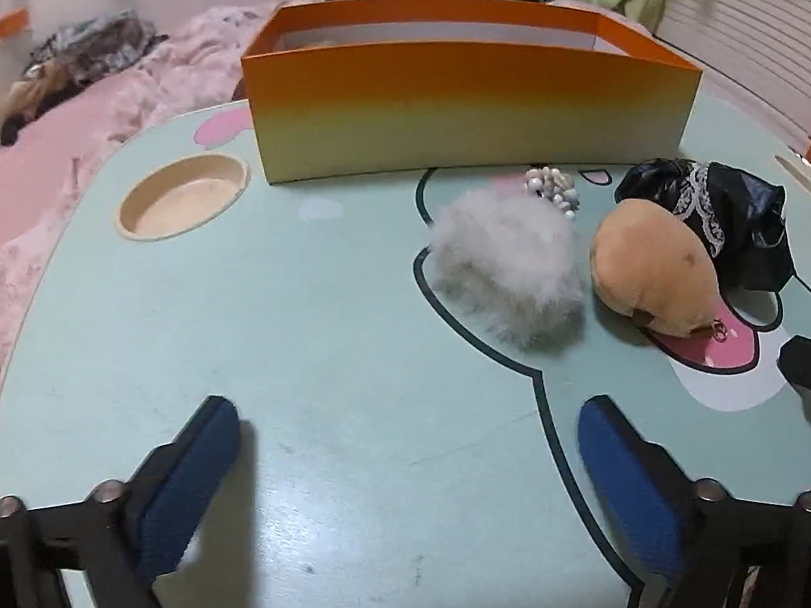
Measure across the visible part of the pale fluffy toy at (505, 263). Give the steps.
Real size ≈ 5.5 cm
Edges: (493, 191), (519, 344)
Size in pixels = √((519 - 493)² + (344 - 191)²) = 155 px
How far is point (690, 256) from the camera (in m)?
0.134
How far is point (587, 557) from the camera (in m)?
0.091
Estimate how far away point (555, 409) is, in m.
0.124
